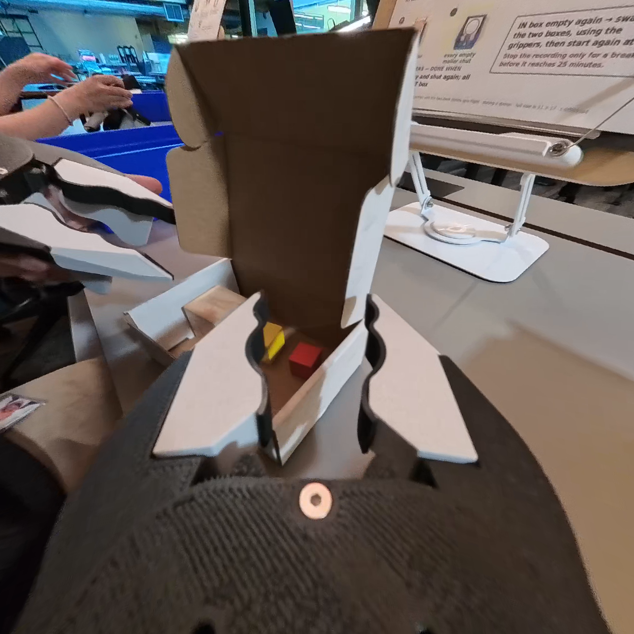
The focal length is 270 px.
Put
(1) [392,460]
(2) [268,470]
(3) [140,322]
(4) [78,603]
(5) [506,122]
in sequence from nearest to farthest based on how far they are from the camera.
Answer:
1. (4) [78,603]
2. (1) [392,460]
3. (2) [268,470]
4. (3) [140,322]
5. (5) [506,122]

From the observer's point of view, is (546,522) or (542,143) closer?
(546,522)

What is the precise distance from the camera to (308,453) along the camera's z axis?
17.9 cm

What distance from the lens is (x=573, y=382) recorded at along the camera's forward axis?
0.720 feet

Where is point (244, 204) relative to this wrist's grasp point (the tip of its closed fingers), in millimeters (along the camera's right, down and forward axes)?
(-56, -72, 52)

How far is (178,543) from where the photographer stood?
4.5 cm

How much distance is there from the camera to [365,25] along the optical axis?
135.9 centimetres

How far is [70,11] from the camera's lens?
14.348ft

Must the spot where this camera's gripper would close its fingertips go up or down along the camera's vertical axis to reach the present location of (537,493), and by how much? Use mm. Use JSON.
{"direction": "down", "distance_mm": 51}

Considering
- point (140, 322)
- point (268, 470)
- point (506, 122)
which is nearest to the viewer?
point (268, 470)

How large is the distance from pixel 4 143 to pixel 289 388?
10.39 inches

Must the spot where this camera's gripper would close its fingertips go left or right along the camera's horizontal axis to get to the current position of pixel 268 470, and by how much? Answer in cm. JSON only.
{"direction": "left", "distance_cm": 3.1}

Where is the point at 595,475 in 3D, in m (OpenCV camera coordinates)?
(0.177, 0.101, 0.169)

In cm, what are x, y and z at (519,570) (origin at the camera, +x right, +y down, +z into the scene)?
(3.2, 4.0, 4.2)

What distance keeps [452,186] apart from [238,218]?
1.824 feet

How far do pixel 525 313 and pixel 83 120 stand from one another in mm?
1278

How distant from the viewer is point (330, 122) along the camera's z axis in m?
0.14

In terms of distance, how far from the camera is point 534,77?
229mm

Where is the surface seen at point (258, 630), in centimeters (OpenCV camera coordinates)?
(-0.8, 4.3, 3.7)

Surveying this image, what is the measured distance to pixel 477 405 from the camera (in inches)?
2.88

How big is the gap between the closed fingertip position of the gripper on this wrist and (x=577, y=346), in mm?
263

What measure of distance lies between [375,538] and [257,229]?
20.4 cm

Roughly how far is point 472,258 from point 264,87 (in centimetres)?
32.5

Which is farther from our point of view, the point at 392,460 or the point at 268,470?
the point at 268,470

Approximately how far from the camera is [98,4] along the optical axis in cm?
445.1

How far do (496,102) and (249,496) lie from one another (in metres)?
0.36
